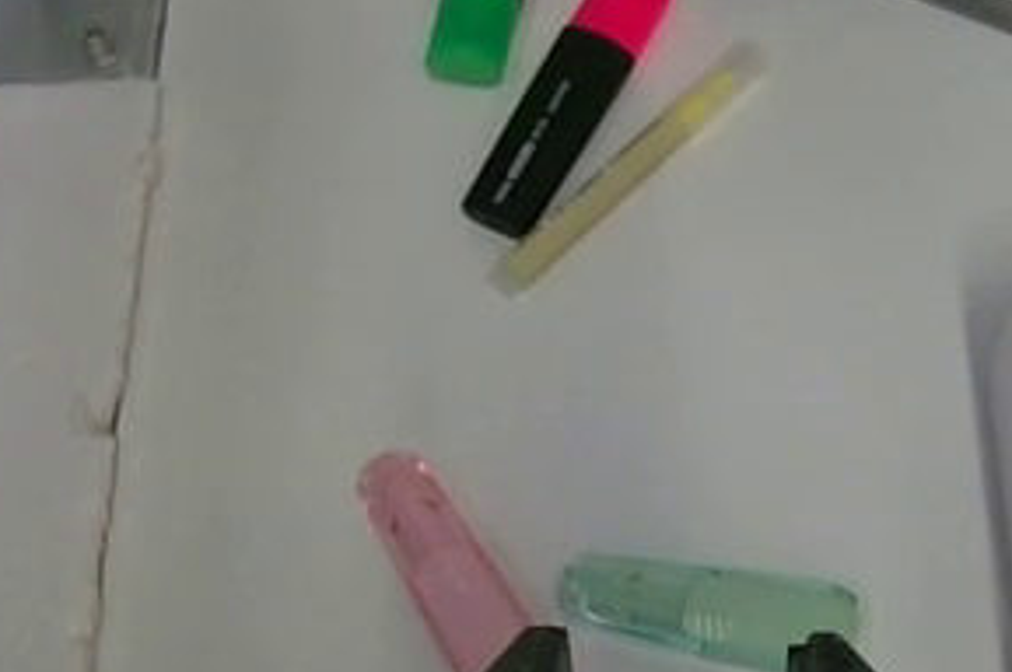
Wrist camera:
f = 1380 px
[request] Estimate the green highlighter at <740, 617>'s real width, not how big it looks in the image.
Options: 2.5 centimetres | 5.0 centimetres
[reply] 2.5 centimetres
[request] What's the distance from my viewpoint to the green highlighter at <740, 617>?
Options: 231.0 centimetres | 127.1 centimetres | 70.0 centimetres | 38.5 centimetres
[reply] 38.5 centimetres
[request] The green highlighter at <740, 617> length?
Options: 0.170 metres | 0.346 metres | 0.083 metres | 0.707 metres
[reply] 0.083 metres
